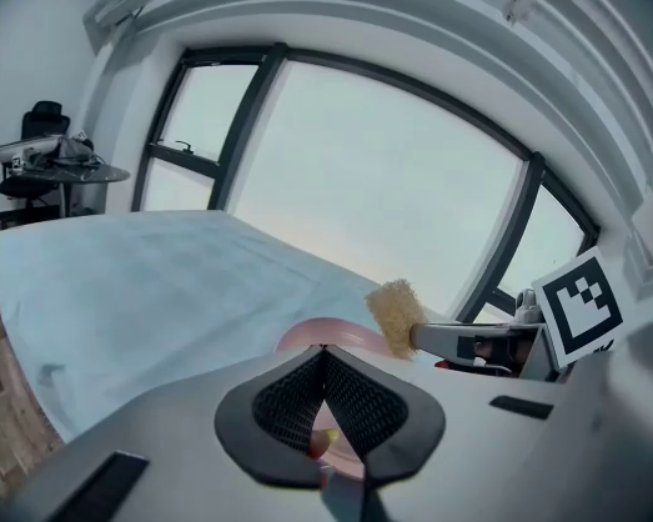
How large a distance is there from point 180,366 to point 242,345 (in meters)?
0.085

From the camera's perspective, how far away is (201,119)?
961mm

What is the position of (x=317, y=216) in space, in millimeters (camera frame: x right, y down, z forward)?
(-48, -246, 1022)

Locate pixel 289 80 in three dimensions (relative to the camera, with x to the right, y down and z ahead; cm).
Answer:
(-22.2, -108.7, 84.2)

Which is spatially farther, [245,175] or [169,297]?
[245,175]

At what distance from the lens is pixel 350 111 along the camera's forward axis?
2.788 feet

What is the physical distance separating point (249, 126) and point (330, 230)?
782 millimetres

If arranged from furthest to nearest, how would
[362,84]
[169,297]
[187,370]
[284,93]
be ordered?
[284,93] → [362,84] → [169,297] → [187,370]

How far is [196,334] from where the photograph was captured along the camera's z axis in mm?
209

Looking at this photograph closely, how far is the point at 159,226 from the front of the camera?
0.401 meters

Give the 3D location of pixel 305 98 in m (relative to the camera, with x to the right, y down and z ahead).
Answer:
(-0.119, -0.937, 0.862)

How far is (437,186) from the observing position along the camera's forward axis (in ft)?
2.874

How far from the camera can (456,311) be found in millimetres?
1007

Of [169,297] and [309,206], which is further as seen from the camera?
[309,206]

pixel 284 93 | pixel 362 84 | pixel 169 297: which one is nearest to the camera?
pixel 169 297

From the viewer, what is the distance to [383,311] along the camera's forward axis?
0.697 ft

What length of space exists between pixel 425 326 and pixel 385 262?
2.868ft

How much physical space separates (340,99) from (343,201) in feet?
1.950

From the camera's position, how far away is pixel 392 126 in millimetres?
836

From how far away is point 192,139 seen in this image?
1009mm

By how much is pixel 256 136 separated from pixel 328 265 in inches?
35.99

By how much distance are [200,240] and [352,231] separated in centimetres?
75.0

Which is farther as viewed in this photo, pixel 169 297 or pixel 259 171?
pixel 259 171
